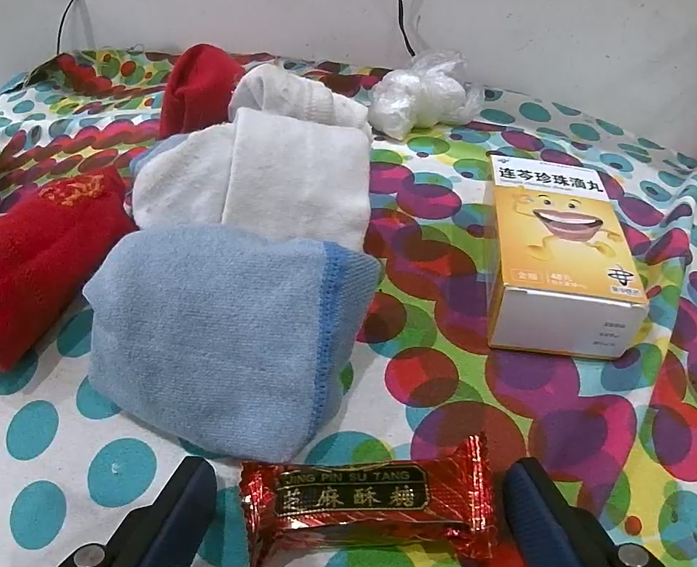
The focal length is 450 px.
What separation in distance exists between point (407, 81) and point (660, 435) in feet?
0.718

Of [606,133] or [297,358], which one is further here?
[606,133]

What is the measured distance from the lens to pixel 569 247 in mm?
139

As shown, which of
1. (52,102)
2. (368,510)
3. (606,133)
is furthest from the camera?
(52,102)

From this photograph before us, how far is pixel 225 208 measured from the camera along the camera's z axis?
13.4 centimetres

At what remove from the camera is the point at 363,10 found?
1.035 ft

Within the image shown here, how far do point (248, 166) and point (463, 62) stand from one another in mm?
191

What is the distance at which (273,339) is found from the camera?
11.2cm

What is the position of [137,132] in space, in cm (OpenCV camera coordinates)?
(-14.9, -11.1, 28.2)

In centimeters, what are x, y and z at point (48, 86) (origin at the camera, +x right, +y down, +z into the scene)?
(-31.8, -22.4, 36.9)

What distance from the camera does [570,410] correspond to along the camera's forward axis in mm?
128

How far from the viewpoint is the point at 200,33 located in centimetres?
36.8

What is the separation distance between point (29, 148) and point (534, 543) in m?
0.417

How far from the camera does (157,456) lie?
0.120 meters

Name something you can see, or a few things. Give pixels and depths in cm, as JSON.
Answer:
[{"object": "red foil candy packet", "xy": [369, 501], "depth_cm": 9.3}, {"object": "folded blue sock", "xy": [216, 327], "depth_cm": 11.2}, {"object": "plastic wad", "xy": [420, 94], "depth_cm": 24.1}, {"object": "yellow medicine box", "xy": [565, 247], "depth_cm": 13.8}]

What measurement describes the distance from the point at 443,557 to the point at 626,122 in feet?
1.128

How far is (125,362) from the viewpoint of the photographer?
11.1 centimetres

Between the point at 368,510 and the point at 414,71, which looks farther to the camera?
the point at 414,71
